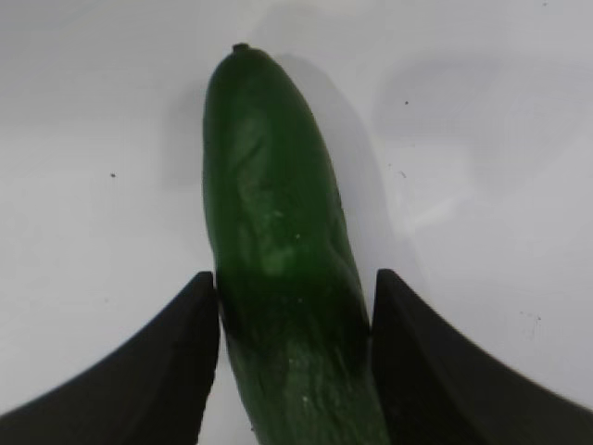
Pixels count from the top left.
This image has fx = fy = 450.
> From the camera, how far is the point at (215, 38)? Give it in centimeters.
approx. 14.9 cm
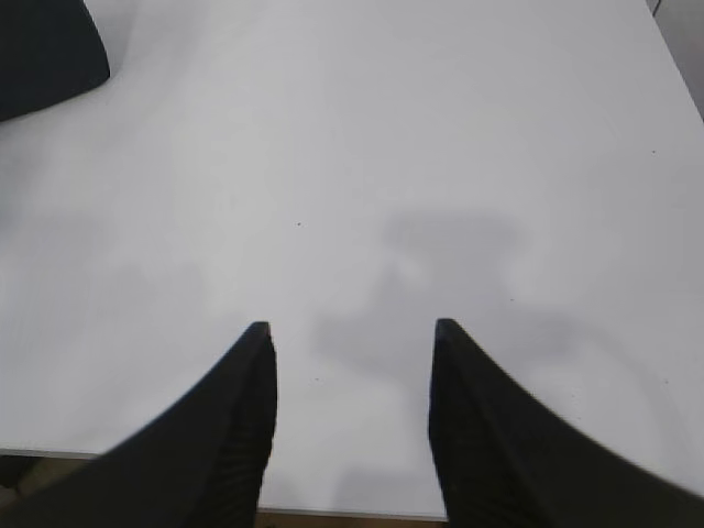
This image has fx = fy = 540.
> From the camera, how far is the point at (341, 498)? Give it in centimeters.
approx. 30.4 cm
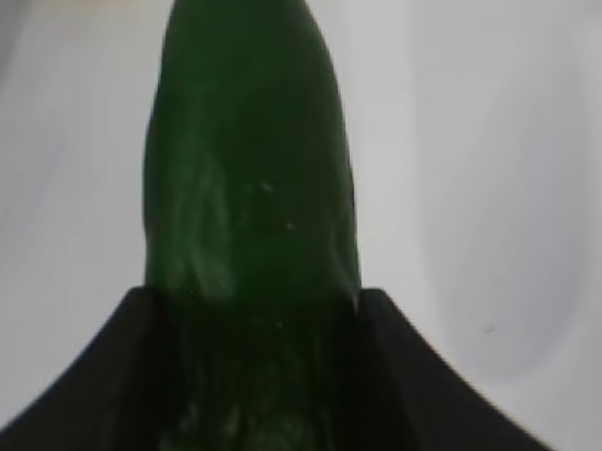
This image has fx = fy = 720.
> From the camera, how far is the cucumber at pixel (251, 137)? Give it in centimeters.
approx. 10.4 cm
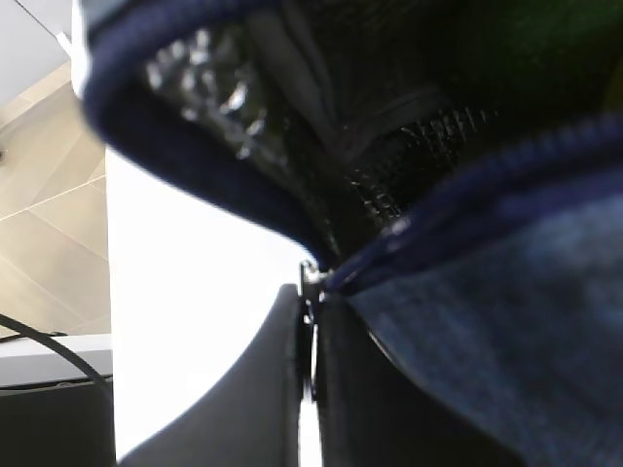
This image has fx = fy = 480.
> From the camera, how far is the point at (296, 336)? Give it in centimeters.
approx. 9.2 cm
